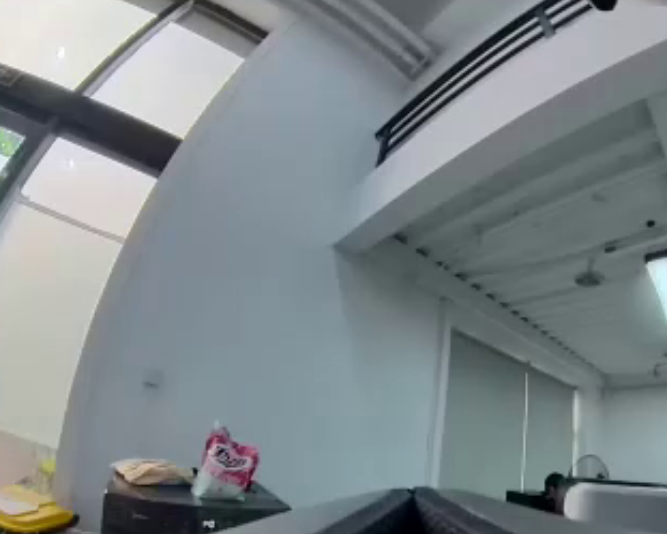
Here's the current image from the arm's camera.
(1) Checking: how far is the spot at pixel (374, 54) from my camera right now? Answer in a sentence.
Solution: In this image, the depth of the spot at pixel (374, 54) is roughly 3343 millimeters.
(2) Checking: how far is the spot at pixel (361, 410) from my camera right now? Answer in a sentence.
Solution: In this image, the depth of the spot at pixel (361, 410) is roughly 2008 millimeters.
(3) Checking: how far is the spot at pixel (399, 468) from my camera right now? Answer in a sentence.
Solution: In this image, the depth of the spot at pixel (399, 468) is roughly 1982 millimeters.
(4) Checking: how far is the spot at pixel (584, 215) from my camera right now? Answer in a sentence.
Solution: In this image, the depth of the spot at pixel (584, 215) is roughly 1755 millimeters.
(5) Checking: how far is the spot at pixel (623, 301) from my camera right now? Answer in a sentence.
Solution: In this image, the depth of the spot at pixel (623, 301) is roughly 2362 millimeters.
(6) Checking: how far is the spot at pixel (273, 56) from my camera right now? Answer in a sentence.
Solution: In this image, the depth of the spot at pixel (273, 56) is roughly 2640 millimeters.
